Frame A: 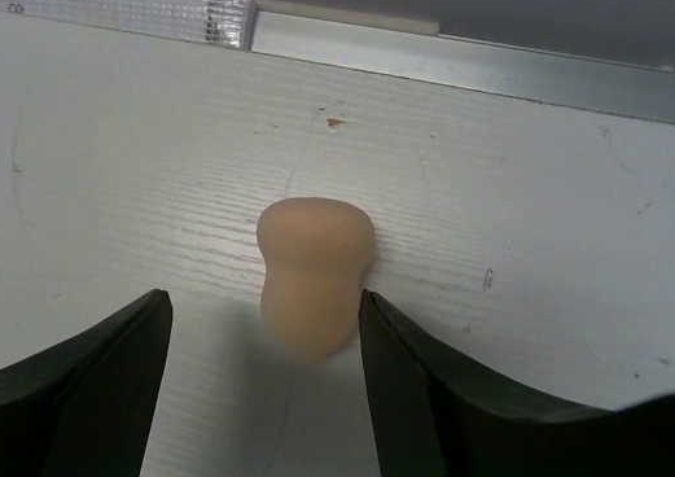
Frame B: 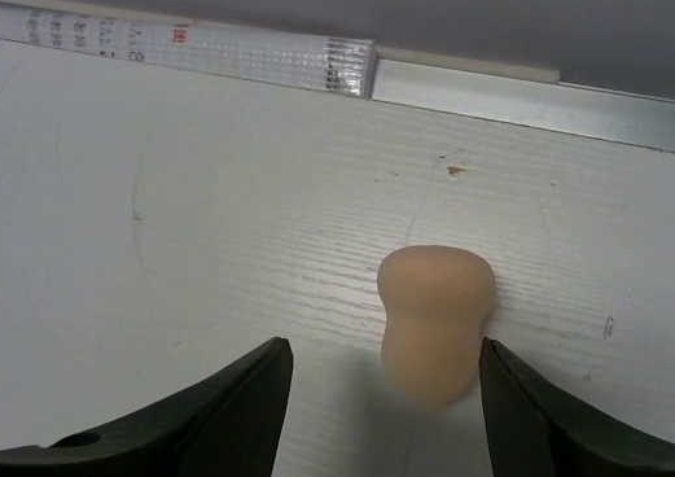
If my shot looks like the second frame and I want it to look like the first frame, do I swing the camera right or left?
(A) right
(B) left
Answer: (A) right
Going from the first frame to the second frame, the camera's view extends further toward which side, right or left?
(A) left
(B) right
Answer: (A) left
